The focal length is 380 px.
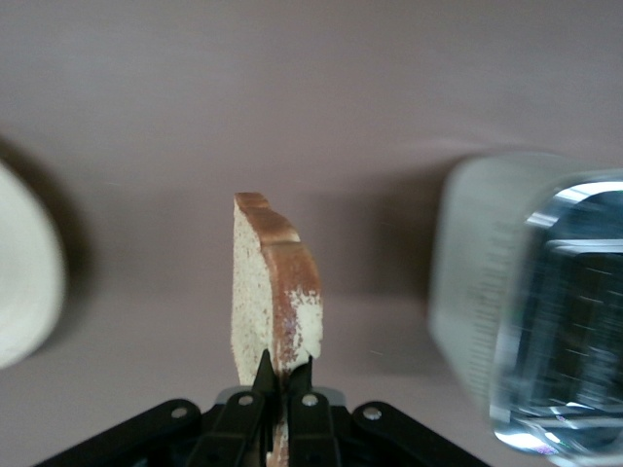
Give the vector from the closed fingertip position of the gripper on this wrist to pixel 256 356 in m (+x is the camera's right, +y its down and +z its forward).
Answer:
(-0.018, 0.002, 0.026)

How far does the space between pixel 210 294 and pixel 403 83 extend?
0.330 meters

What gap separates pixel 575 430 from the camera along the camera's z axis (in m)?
0.320

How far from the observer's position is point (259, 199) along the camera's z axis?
0.226 meters

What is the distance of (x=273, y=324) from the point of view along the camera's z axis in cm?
15.7

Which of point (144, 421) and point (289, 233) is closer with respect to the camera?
point (144, 421)

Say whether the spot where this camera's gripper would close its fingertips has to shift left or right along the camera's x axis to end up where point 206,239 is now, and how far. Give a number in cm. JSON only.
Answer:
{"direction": "left", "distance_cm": 11.5}

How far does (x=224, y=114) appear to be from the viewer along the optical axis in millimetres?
402

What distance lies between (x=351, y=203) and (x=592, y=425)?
0.993 ft

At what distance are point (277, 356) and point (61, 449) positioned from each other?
56.8cm

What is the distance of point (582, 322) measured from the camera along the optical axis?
0.963 feet

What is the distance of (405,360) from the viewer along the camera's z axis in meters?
0.507

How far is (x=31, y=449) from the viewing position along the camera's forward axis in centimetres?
52.1

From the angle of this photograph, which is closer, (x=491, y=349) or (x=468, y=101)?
(x=491, y=349)

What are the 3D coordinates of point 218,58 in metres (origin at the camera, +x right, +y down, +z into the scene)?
(-0.098, -0.182, 0.385)

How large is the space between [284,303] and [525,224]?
212 mm

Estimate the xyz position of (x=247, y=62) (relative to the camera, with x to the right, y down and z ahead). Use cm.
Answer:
(-6.9, -17.8, 38.8)

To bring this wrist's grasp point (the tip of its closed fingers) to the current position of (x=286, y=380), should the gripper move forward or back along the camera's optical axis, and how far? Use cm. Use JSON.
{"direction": "back", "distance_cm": 2.0}

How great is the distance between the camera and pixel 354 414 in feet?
0.361

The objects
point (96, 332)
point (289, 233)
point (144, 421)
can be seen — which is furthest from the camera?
point (96, 332)

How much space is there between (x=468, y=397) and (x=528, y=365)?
26.6 cm

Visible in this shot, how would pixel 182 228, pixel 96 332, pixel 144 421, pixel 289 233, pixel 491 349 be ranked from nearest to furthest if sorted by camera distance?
pixel 144 421 → pixel 289 233 → pixel 491 349 → pixel 182 228 → pixel 96 332

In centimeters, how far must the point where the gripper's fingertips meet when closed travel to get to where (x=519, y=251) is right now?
20.6

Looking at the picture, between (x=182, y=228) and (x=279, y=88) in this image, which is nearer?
(x=279, y=88)

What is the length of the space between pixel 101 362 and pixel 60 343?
0.055 m

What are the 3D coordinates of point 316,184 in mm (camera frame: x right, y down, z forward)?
(3, -58, 430)

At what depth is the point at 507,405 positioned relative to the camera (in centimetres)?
31.4
